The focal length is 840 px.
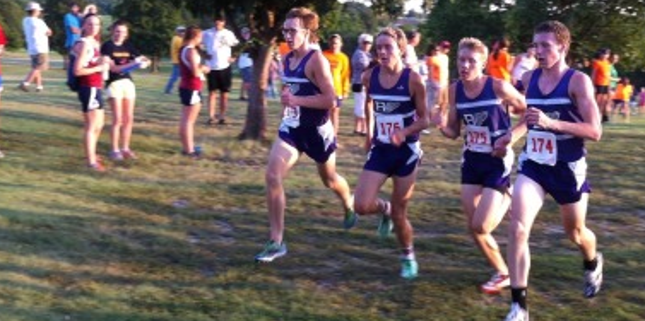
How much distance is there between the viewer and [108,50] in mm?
11018

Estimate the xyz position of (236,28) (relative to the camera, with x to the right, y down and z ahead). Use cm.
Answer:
(-158, -245, 1535)

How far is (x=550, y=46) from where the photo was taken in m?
5.68

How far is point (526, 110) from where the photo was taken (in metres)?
5.67

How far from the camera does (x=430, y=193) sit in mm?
10836

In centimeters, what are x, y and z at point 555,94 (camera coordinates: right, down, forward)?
(159, -45, 574)

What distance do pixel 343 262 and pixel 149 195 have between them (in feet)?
10.5

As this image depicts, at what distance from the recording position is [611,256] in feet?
25.5

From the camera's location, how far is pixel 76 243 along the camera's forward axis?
726cm

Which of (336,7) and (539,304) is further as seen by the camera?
(336,7)

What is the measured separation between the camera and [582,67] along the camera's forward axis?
119 feet

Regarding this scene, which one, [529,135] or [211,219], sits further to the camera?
[211,219]

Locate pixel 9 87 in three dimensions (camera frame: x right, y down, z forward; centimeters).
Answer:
(-898, -208, 2376)

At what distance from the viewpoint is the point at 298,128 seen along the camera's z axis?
708cm

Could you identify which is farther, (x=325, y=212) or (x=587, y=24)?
(x=587, y=24)

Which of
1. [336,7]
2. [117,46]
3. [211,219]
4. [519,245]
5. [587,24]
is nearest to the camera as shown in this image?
[519,245]

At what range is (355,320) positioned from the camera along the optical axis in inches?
226

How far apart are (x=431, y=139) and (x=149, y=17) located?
140 ft

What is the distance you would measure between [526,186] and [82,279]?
3.35m

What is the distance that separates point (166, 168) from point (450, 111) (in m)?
5.91

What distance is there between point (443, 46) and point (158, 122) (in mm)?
5976

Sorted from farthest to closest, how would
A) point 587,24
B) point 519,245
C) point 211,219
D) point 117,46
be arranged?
point 587,24, point 117,46, point 211,219, point 519,245

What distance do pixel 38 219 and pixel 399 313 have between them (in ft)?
12.2
